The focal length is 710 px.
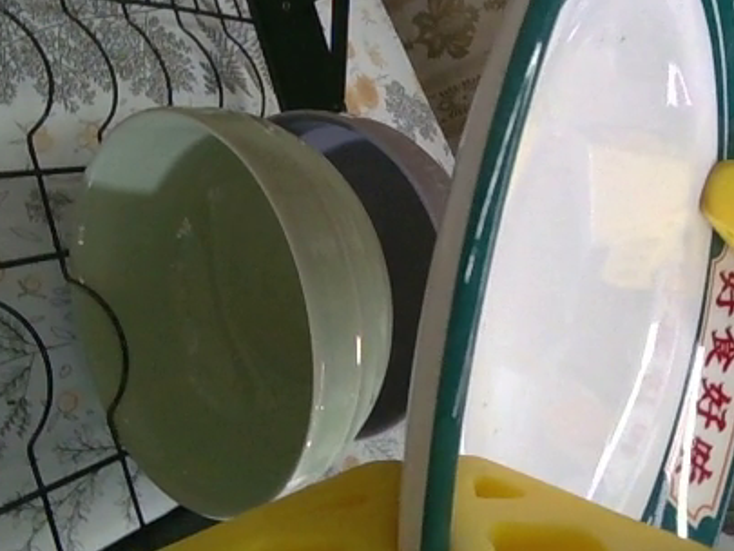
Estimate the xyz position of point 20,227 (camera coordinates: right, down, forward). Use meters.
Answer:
(-0.156, -0.022, 0.325)

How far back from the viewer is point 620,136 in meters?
0.156

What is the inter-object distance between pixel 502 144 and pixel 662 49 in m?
0.116

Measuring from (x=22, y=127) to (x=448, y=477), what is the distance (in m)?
0.331

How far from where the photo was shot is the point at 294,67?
0.438 meters

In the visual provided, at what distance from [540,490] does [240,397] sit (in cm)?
23.9

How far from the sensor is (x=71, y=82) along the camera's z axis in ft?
1.189

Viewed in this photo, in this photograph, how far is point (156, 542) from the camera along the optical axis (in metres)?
0.318

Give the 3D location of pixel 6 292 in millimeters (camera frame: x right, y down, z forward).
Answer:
(-156, 7, 314)

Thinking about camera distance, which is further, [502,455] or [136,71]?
[136,71]

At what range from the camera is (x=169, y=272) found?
320 mm

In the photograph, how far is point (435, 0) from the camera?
0.676 metres

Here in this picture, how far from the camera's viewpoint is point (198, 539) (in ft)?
0.243

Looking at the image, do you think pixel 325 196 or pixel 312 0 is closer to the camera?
pixel 325 196

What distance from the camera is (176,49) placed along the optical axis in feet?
1.389

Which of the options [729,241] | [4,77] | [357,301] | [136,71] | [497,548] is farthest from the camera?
[136,71]

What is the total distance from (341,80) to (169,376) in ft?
0.686

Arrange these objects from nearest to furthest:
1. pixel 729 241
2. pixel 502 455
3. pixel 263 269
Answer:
1. pixel 502 455
2. pixel 729 241
3. pixel 263 269

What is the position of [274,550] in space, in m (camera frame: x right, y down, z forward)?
(-0.009, 0.028, 0.074)

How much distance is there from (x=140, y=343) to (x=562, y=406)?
0.702ft

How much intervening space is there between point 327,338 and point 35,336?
5.74 inches

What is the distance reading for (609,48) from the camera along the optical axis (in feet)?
0.454

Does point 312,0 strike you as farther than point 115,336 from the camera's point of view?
Yes
